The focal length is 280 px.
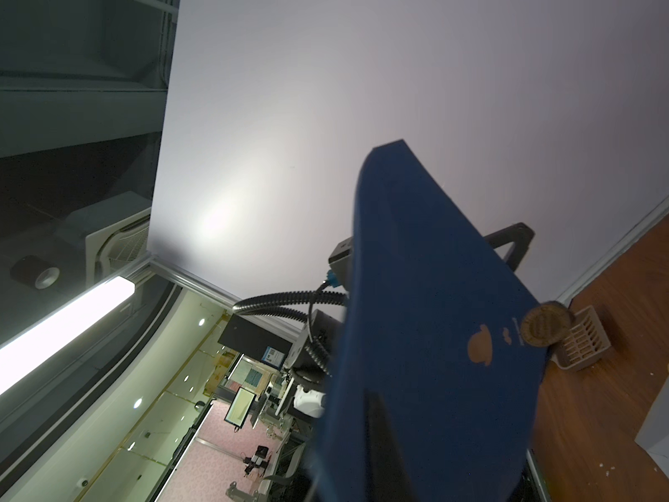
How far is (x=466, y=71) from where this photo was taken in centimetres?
48.7

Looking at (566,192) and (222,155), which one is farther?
(222,155)

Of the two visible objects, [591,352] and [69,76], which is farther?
[69,76]

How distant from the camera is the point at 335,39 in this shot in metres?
0.512

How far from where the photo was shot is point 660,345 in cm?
43.2

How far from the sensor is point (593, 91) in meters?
0.450

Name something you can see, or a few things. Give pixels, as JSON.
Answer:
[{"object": "envelope", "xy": [436, 339]}, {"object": "round gold seal", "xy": [545, 326]}]

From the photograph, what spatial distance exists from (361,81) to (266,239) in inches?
15.93

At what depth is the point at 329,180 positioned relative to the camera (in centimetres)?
62.2

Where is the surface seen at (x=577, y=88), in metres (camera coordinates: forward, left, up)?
(0.455, -0.407, 0.254)

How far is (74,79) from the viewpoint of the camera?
1.821 meters

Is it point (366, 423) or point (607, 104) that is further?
point (607, 104)

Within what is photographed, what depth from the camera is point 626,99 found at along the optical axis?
17.41 inches

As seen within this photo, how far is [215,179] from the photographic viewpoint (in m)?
0.682

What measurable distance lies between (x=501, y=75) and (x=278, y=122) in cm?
42.4

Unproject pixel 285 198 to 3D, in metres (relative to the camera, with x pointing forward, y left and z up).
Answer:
(0.663, 0.113, 0.115)

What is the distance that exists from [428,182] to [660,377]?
1.889ft

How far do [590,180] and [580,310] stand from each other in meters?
0.265
